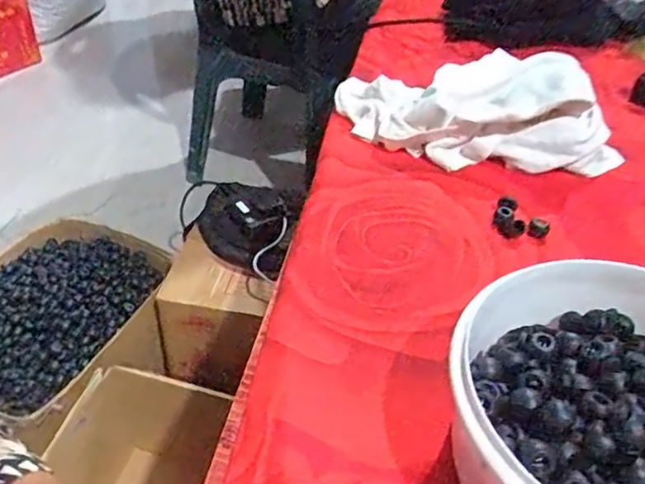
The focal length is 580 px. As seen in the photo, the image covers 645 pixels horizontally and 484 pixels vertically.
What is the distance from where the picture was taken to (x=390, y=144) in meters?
0.527

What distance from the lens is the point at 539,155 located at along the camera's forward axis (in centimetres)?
49.6

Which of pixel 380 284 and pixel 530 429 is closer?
pixel 530 429

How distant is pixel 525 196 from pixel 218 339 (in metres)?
0.474

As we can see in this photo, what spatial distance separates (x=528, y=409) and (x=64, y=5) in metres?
1.841

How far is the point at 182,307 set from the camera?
0.765m

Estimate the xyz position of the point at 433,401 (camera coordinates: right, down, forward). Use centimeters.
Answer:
(6.2, 8.9, 32.4)

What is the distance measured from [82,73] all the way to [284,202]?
1256mm

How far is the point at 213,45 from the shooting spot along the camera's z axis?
3.763 ft

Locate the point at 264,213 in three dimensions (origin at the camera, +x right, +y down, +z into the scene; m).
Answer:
(-0.085, -0.042, 0.857)

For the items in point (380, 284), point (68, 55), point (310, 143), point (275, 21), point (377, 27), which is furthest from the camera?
point (68, 55)

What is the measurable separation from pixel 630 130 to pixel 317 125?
71.5cm

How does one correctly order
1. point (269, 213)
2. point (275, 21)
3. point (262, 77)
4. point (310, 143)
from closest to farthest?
point (269, 213), point (275, 21), point (262, 77), point (310, 143)

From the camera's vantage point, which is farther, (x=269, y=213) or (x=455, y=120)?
(x=269, y=213)

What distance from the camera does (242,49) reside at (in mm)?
1114

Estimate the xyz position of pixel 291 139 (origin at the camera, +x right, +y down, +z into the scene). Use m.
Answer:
(-0.070, -0.229, 1.299)

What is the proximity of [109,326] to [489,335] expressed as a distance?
0.570 meters

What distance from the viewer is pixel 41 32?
66.65 inches

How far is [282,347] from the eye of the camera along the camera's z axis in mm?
348

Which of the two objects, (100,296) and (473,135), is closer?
(473,135)

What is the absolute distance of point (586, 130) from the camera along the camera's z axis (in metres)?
0.484

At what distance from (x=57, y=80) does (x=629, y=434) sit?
1.810 metres

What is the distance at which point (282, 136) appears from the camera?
4.275 ft
